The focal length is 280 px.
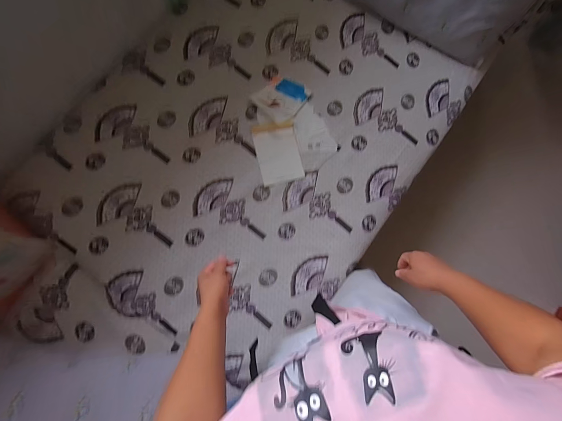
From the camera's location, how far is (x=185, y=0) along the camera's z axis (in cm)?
89.9

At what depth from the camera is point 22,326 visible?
753 millimetres

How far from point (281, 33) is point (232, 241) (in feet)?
2.237

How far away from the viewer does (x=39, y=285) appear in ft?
2.547

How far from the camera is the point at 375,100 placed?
0.904 metres

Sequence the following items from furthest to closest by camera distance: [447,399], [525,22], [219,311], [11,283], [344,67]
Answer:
1. [525,22]
2. [344,67]
3. [11,283]
4. [219,311]
5. [447,399]

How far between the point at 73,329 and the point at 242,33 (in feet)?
3.230

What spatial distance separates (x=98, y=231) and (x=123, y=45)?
565 millimetres

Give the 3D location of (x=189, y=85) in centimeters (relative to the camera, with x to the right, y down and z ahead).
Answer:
(-27.7, -37.8, 86.4)

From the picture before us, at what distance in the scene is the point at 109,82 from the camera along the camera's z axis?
0.852m

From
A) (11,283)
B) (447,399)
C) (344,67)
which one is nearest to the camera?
(447,399)

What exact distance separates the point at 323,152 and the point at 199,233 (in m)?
0.438

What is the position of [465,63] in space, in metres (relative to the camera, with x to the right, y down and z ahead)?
(0.614, -0.489, 0.934)

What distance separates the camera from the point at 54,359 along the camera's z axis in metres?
0.687

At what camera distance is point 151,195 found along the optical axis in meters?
0.813

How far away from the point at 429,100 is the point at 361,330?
2.930ft

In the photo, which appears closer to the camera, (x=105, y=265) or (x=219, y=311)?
(x=219, y=311)

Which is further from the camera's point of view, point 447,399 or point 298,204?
point 298,204

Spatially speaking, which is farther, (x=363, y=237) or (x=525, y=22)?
(x=525, y=22)

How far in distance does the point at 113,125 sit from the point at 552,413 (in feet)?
3.257

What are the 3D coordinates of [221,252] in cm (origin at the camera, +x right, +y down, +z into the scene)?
(-16.7, 11.8, 80.5)

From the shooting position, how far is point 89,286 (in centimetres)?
78.5

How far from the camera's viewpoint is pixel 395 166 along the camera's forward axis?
866 mm
